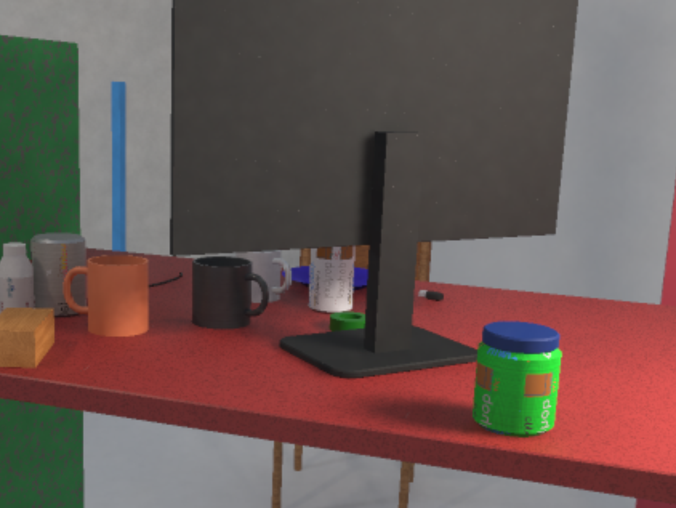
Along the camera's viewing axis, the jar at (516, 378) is 91.6 cm out.
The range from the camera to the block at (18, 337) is 106.8 cm.
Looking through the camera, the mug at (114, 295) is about 121.8 cm away.
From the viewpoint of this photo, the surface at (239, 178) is 106.2 cm away.
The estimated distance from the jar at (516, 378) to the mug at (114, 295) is 55.7 cm.
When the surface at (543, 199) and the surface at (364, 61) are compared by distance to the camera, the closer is the surface at (364, 61).
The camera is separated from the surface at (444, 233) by 123.0 cm.
